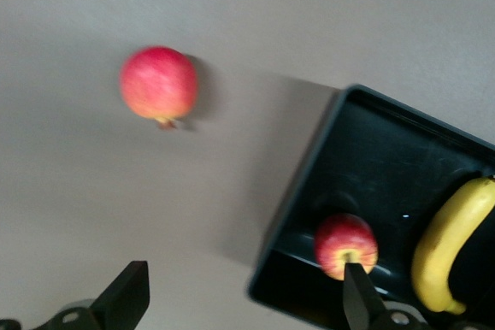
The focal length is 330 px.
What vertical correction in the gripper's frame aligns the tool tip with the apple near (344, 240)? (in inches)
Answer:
1.8 inches down
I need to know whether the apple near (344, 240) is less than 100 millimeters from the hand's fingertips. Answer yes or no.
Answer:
no
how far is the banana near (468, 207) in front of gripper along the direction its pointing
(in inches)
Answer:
8.0 inches
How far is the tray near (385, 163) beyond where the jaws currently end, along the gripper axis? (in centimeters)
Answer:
23.6 centimeters
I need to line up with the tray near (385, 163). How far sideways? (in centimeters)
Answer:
15.2 centimeters right
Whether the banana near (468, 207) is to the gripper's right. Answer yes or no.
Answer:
yes
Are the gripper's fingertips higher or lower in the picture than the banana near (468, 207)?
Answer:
lower
